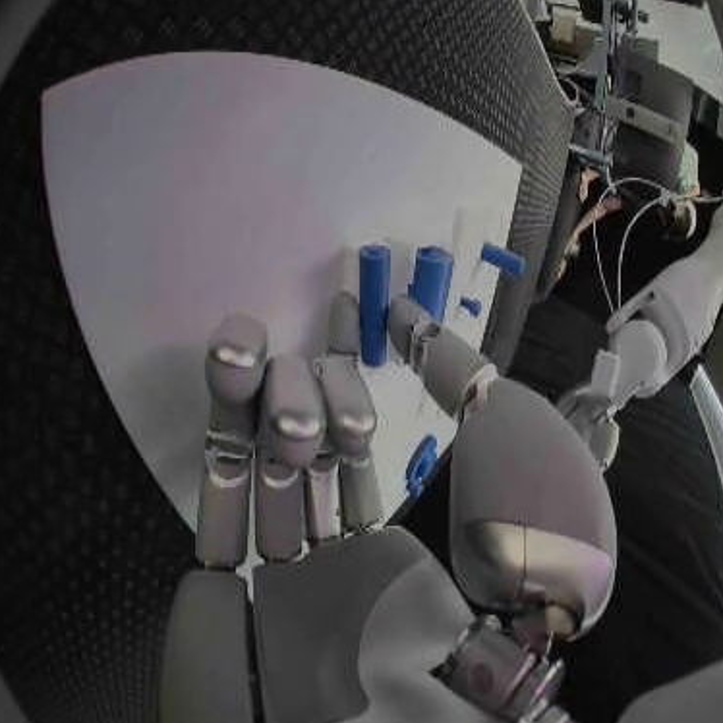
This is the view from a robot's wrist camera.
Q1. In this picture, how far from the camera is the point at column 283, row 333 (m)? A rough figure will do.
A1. 0.12

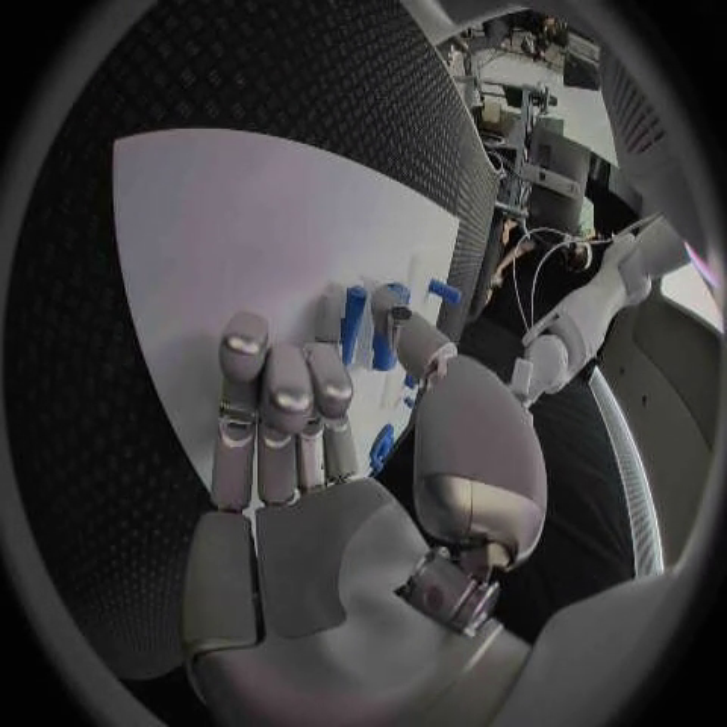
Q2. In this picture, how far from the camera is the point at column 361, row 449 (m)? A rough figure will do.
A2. 0.29

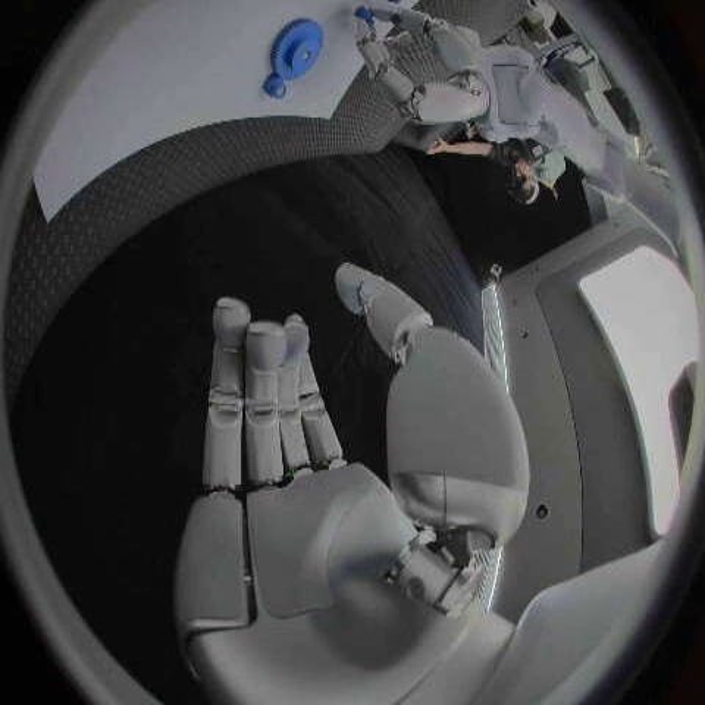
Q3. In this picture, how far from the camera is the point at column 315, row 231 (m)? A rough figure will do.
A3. 0.32

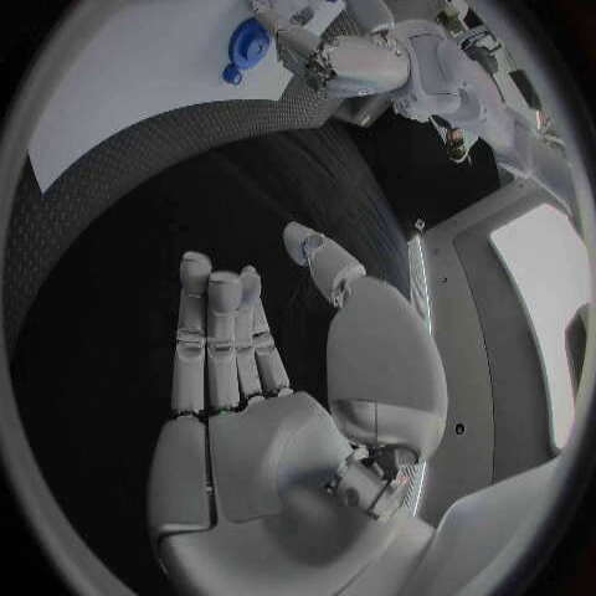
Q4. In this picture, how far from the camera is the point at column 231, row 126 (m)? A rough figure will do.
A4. 0.22

